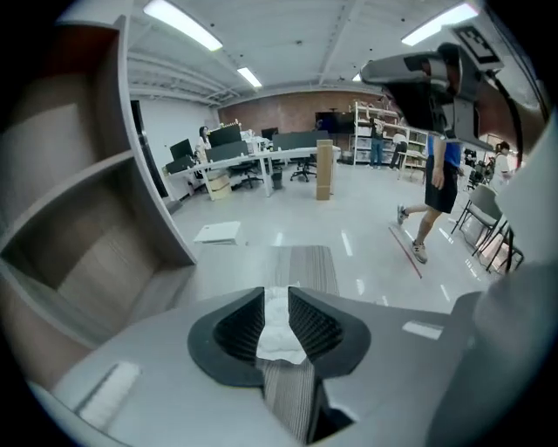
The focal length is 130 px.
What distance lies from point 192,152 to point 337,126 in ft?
13.957

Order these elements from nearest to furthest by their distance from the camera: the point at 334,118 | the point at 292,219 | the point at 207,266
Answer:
the point at 207,266
the point at 292,219
the point at 334,118

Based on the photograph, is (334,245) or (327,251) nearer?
(327,251)

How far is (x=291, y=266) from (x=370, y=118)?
16.155 feet

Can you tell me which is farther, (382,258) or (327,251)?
(382,258)

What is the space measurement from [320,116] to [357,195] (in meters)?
3.276

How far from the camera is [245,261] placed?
0.919 feet

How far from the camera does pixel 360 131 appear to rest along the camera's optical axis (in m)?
3.242

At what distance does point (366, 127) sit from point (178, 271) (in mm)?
5229

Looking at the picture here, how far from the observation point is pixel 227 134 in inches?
72.48

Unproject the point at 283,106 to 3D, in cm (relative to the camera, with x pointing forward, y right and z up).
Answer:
(355.3, 15.5, 387.9)

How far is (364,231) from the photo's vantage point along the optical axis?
1.313 meters

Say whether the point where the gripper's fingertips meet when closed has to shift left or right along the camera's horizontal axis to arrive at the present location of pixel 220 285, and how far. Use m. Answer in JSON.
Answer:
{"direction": "left", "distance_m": 0.126}

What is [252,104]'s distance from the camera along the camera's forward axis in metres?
3.599

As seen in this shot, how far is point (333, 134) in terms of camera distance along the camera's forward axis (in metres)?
3.697

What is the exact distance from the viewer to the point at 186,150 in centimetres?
209.7

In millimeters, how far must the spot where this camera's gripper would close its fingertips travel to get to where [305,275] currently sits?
145

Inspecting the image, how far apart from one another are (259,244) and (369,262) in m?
1.090

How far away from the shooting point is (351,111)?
3.210m

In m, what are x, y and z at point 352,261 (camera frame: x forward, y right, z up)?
(1.040, 0.646, -0.344)

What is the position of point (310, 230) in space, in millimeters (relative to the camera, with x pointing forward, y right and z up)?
(1480, 364, -88)

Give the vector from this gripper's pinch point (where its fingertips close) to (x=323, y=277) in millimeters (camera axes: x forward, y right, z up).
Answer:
(122, 77, -51)

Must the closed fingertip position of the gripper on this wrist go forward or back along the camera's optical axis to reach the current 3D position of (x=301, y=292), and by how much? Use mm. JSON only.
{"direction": "back", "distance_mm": 25}

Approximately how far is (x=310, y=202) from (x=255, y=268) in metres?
1.892

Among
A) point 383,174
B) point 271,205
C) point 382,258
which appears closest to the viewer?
point 382,258

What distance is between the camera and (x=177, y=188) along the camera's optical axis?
2814 millimetres

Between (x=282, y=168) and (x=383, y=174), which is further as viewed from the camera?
(x=282, y=168)
